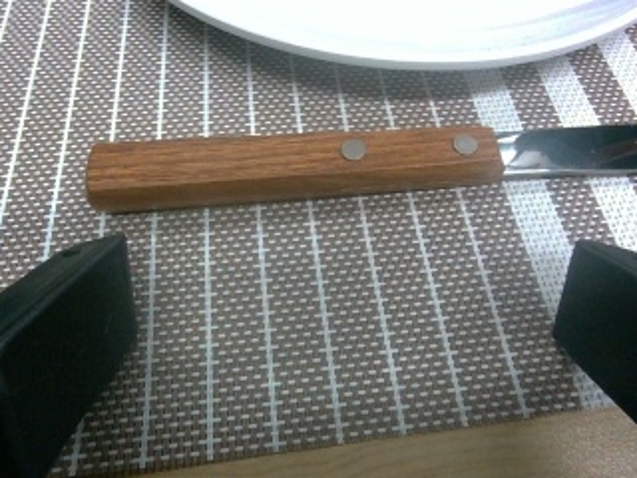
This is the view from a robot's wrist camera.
Operator: Estimate the camera's range to the surface at x=409, y=160. Use m.
Robot: 0.102
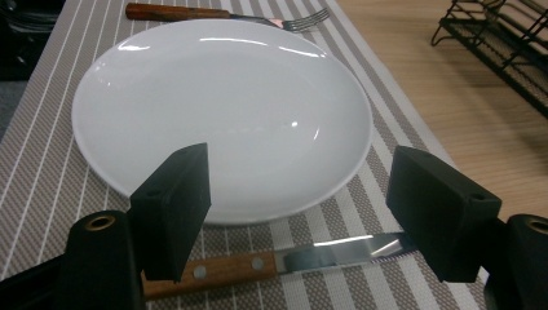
Operator: Estimate the camera's range to the surface at x=191, y=107. Use m.
Robot: 0.206
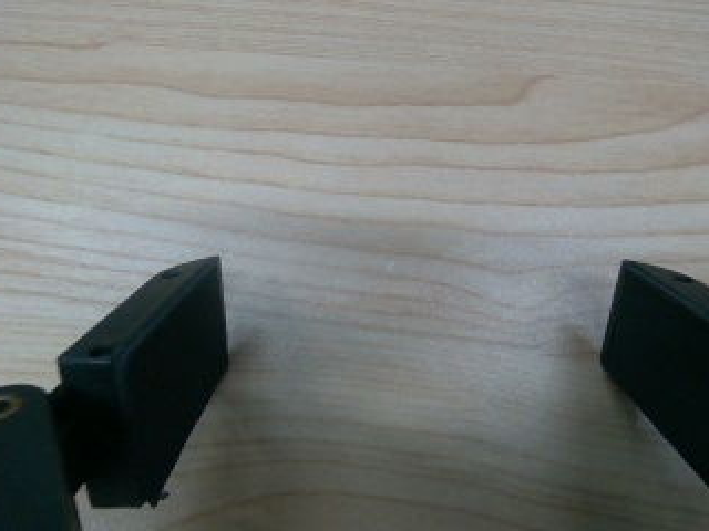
Operator: Estimate the camera's range to the surface at x=539, y=419. Use m.
Robot: 0.122
